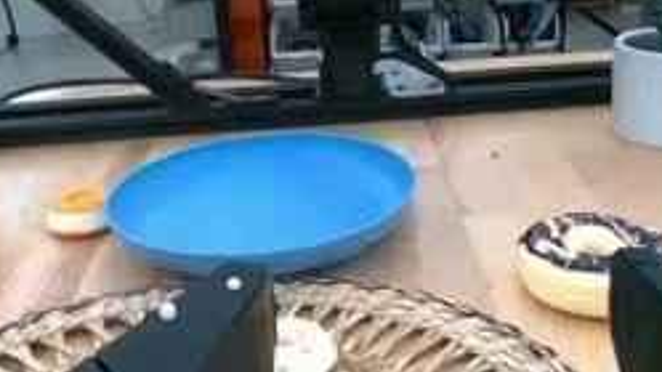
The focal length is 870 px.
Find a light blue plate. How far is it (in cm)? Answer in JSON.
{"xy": [280, 200], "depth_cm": 59.0}
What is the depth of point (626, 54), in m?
0.67
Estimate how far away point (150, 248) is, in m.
0.48
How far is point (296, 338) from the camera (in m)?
0.40
